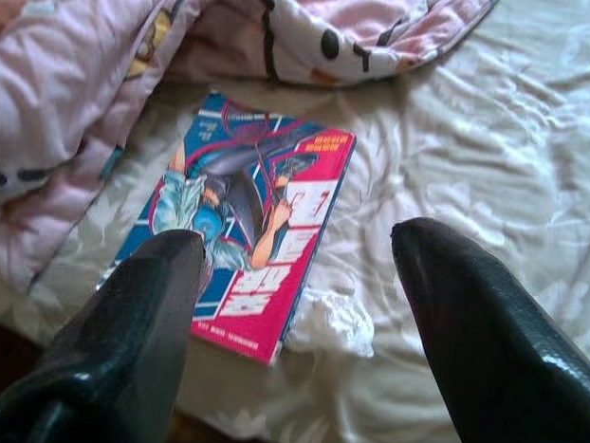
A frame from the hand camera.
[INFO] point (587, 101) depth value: 37.9 cm
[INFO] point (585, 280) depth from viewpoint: 30.4 cm
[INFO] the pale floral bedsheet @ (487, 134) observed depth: 36.6 cm
